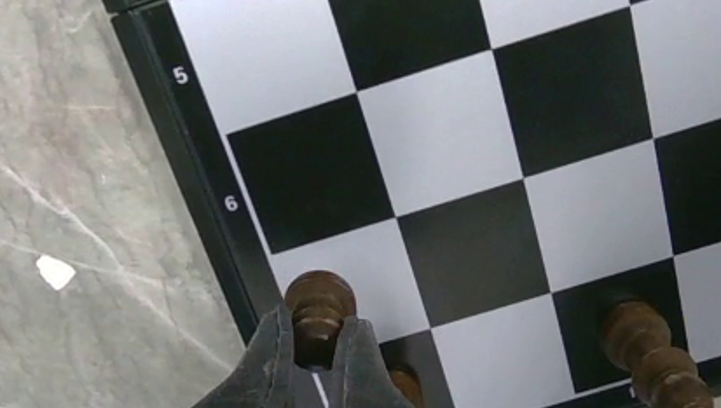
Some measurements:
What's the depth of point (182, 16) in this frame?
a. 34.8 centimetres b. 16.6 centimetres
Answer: b.
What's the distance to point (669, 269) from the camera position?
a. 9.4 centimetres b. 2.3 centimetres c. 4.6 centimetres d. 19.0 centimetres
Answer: d.
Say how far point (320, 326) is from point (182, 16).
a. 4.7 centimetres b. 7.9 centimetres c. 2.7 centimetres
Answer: b.
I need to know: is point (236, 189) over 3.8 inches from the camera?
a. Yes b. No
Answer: a.
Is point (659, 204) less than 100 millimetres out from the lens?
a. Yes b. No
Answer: b.
